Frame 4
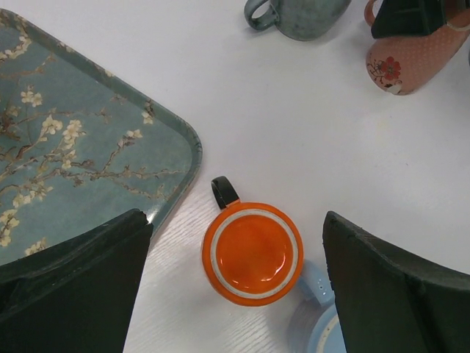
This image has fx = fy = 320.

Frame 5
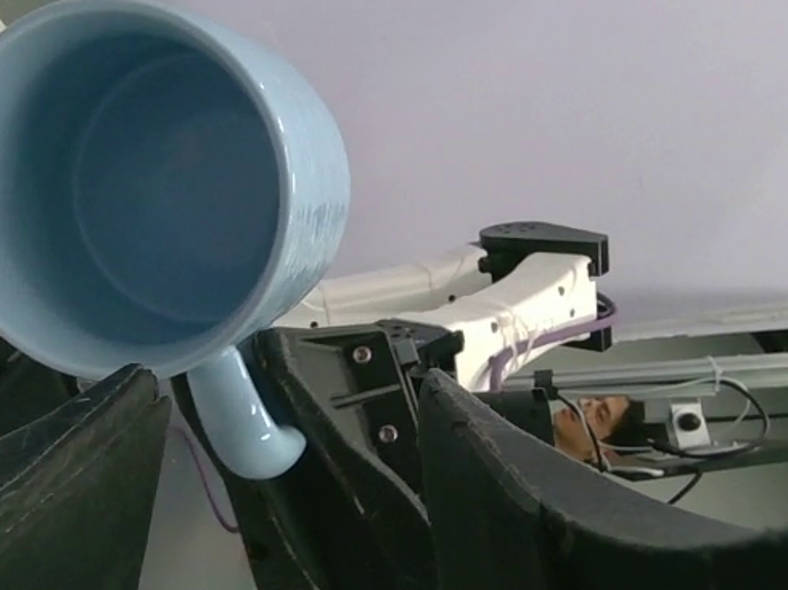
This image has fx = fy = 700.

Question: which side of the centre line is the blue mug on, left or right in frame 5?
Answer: left

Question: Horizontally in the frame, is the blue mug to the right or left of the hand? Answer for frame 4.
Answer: right

